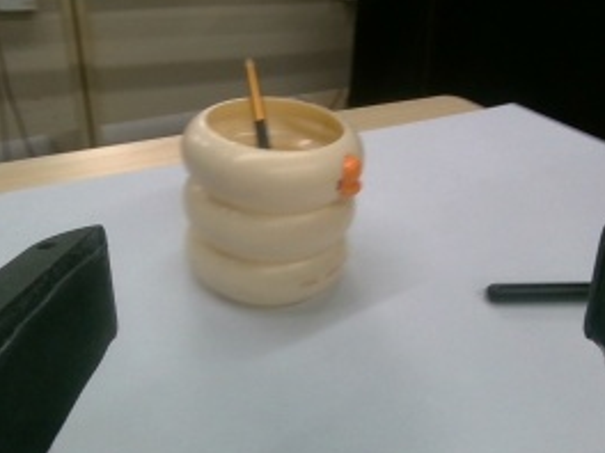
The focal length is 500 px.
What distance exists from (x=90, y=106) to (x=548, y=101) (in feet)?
4.017

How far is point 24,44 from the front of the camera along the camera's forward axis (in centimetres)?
122.2

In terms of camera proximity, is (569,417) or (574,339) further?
(574,339)

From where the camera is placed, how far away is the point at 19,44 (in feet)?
3.985

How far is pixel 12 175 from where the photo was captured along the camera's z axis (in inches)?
16.96

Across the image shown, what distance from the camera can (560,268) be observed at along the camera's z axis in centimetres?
35.6

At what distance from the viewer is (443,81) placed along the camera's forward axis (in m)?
1.497

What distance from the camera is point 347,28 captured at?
1859 millimetres

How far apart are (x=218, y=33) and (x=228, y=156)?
1438mm

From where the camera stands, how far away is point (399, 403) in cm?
24.7

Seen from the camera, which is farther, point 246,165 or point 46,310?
point 246,165

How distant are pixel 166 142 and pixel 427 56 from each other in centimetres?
121.6

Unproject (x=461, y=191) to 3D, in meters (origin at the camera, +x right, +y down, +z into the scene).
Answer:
(0.141, -0.032, 0.440)

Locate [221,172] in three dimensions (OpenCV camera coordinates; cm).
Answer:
(-4.1, -2.7, 24.7)

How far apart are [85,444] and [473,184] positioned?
37.0 centimetres

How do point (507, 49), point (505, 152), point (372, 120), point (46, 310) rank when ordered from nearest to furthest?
point (46, 310), point (505, 152), point (372, 120), point (507, 49)

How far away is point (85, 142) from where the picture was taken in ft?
4.781

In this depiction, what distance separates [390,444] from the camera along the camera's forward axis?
22.8 centimetres

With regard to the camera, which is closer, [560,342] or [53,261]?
[53,261]

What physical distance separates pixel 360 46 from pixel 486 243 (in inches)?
47.10

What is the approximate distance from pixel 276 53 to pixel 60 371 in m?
1.759

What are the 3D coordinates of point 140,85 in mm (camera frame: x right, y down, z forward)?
(-487, -425, 1477)

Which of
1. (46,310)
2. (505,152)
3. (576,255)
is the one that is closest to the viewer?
(46,310)
